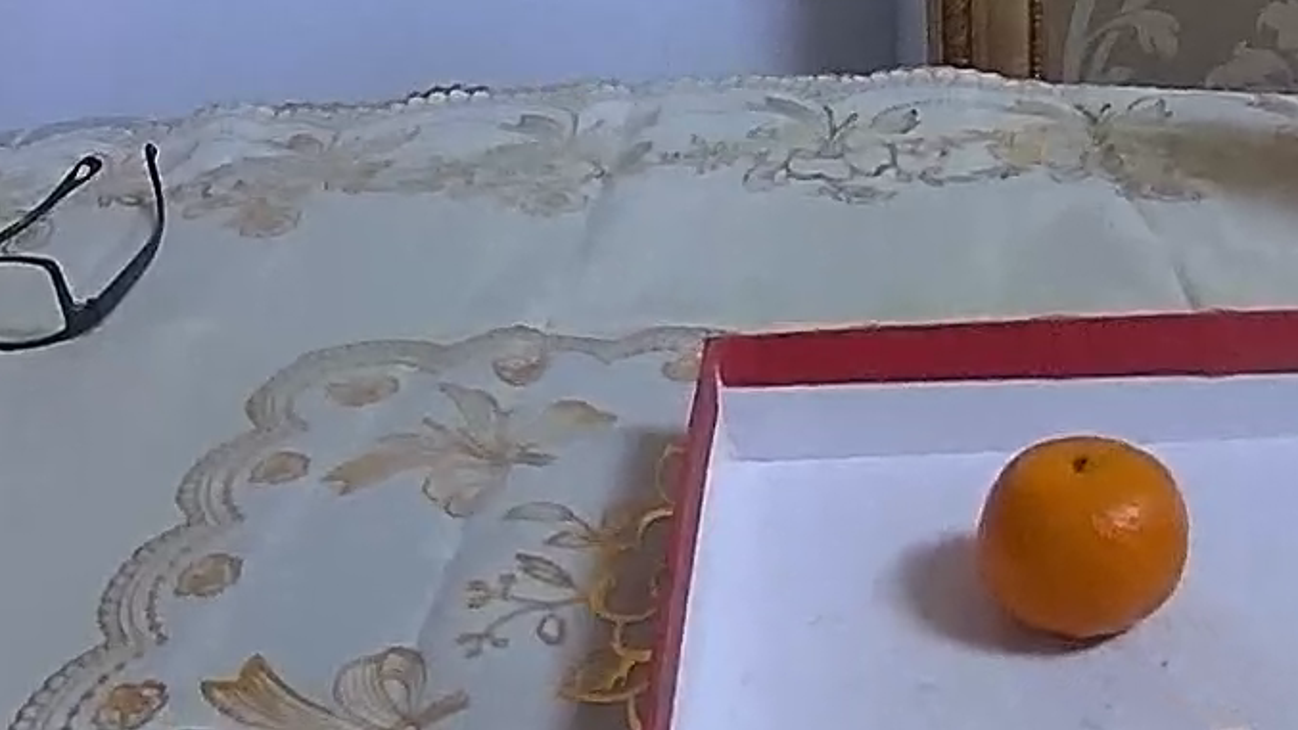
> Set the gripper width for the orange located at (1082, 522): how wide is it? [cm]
I'd estimate 4.4 cm.
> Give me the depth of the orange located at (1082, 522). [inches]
I'd say 11.0 in.
